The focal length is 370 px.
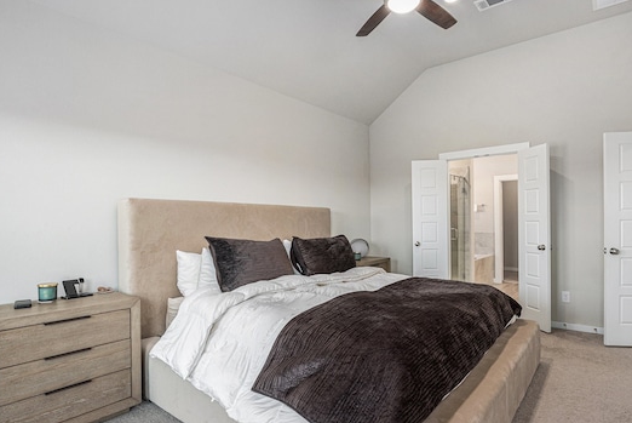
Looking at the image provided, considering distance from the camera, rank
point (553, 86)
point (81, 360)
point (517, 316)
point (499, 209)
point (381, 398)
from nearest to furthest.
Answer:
1. point (381, 398)
2. point (81, 360)
3. point (517, 316)
4. point (553, 86)
5. point (499, 209)

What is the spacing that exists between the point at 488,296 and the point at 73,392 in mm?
2692

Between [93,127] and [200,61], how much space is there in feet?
3.76

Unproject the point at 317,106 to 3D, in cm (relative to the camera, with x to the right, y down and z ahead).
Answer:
(3, -133, 478)

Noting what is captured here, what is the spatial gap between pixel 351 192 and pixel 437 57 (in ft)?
6.76

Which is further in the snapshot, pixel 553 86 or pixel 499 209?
pixel 499 209

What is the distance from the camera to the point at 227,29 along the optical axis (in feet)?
10.7

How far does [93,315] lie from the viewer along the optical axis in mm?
2321

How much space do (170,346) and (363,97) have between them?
386cm

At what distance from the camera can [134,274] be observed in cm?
281

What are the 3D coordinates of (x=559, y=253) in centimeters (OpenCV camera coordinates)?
(275, 48, 408)

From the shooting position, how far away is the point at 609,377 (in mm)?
2739

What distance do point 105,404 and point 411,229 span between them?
4.07 metres

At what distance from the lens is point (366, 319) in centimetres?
188

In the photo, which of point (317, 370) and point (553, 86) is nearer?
point (317, 370)

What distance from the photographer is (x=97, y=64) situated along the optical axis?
2.85 meters

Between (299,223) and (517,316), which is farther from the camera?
(299,223)

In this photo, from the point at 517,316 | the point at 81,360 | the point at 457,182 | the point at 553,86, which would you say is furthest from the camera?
the point at 457,182

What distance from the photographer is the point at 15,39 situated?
2.50m

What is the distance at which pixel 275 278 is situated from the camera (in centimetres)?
301

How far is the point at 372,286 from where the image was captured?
114 inches

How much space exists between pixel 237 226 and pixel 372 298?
170 cm

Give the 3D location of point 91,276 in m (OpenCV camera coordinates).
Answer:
(-1.61, 0.47, 2.78)
